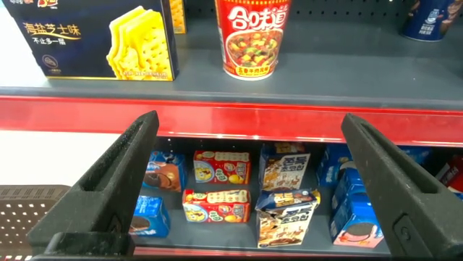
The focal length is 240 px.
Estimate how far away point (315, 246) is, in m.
0.534
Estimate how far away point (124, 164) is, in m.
0.088
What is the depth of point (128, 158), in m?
0.091
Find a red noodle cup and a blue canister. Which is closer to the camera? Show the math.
Red noodle cup: at (251, 20), depth ≈ 24.0 cm
Blue canister: at (432, 14), depth ≈ 37.7 cm
Compare the depths: 24.0 < 37.7
Closer to the camera: red noodle cup
